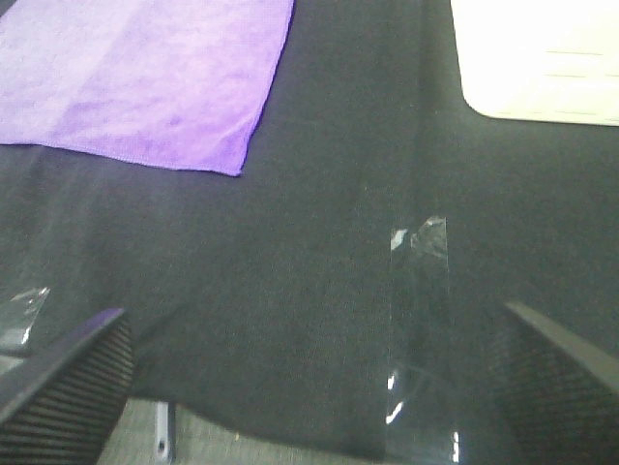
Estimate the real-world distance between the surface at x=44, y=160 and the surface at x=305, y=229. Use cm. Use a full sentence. The 3D distance between the surface at x=44, y=160 and the surface at x=305, y=229 comes to 24.0 centimetres.
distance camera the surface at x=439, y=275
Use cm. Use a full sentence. The surface at x=439, y=275 has a depth from the camera of 35.9 centimetres.
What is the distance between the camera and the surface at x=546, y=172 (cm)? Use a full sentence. The distance from the camera to the surface at x=546, y=172 is 41.1 centimetres.
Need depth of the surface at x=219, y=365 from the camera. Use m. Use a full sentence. The surface at x=219, y=365 appears at a camera distance of 0.325 metres.
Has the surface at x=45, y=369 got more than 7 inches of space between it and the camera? No.
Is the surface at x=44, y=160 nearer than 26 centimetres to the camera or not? No.
